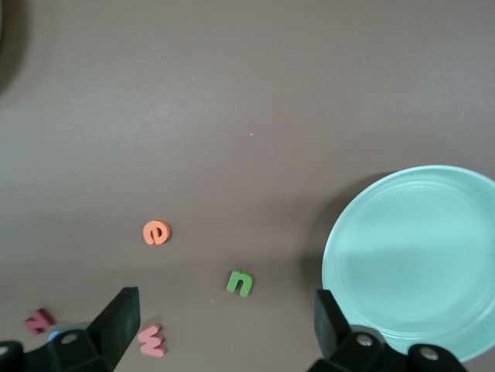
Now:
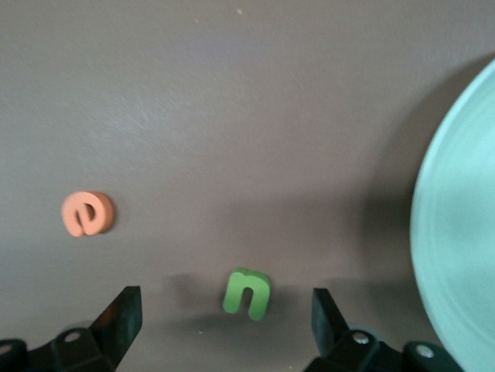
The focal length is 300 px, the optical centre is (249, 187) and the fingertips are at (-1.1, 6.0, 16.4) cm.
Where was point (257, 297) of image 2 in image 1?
[245, 285]
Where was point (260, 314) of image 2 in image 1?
[245, 293]
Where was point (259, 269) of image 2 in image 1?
[247, 270]
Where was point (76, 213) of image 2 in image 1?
[151, 232]
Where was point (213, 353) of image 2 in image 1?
[218, 312]
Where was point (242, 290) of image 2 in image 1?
[237, 281]
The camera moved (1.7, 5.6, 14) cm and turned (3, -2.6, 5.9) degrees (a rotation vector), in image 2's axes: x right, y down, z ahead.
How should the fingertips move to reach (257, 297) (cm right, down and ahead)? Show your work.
In image 1: (245, 285)
Lens distortion: small
Corrected for the turn = (245, 285) rotated by (-3, 2.6, -5.9) degrees = (270, 302)
Shift in x = 270 - 257 = 13 px
Pixels from centre = 270 - 249 = 21 px
Depth = (focal length * move right - pixels from centre * move ahead) / shift = (300 * 1.7 - 21 * 14) / 13 = (510 - 294) / 13 = 216 / 13 = 16.6 cm
Right of the camera = (x - centre x) * depth / focal length = (257 - 249) * 16.6 / 300 = 0.4 cm
Down from the camera = (y - centre y) * depth / focal length = (297 - 187) * 16.6 / 300 = 6.1 cm
Offset = (right, down, depth) - fingertips = (0.4, 6.1, 16.6) - (-1.1, 6.0, 16.4) = (1.5, 0.1, 0.2) cm
Between the fingers? yes
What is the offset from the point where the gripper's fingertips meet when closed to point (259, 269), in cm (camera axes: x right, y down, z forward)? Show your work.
In image 1: (247, 270)
Lens distortion: small
Corrected for the turn = (247, 270) rotated by (-3, 2.6, -5.9) degrees = (270, 286)
Shift in y = 286 - 269 = 17 px
Pixels from centre = 286 - 187 = 99 px
Depth = (focal length * move down - pixels from centre * move ahead) / shift = (300 * 5.6 - 99 * 14) / 17 = (1680 - 1386) / 17 = 294 / 17 = 17.3 cm
Right of the camera = (x - centre x) * depth / focal length = (259 - 249) * 17.3 / 300 = 0.6 cm
Down from the camera = (y - centre y) * depth / focal length = (269 - 187) * 17.3 / 300 = 4.7 cm
Offset = (right, down, depth) - fingertips = (0.6, 4.7, 17.3) - (-1.1, 6.0, 16.4) = (1.7, -1.3, 0.9) cm
Between the fingers? maybe
